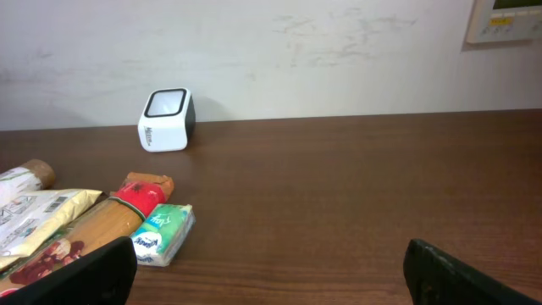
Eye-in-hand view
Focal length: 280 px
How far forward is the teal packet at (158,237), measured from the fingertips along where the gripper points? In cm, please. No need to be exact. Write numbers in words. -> sixteen centimetres
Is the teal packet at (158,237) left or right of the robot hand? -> left
